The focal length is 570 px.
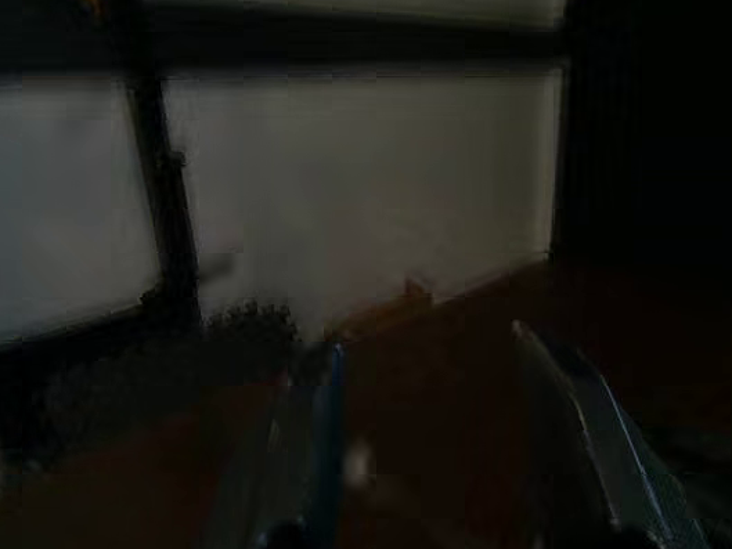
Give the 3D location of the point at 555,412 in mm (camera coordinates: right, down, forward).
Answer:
(28, 20, 83)

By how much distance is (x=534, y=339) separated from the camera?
3.72 inches

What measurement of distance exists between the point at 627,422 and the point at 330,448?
4.2 cm

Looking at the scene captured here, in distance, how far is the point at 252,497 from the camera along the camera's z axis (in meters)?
0.071

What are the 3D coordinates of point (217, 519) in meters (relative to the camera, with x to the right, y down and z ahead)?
(-0.018, 0.030, 0.068)

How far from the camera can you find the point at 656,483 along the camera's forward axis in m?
0.069

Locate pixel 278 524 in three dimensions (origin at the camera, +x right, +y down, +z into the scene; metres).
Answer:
(-0.010, 0.030, 0.067)

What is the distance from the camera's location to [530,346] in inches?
3.76

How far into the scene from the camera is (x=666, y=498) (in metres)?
0.068

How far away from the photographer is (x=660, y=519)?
6.5 cm

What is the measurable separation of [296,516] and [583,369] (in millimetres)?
47

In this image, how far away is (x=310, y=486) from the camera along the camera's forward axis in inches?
2.76

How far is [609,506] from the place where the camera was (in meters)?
0.066

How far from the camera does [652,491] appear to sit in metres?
0.068

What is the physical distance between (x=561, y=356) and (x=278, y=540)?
0.050 m
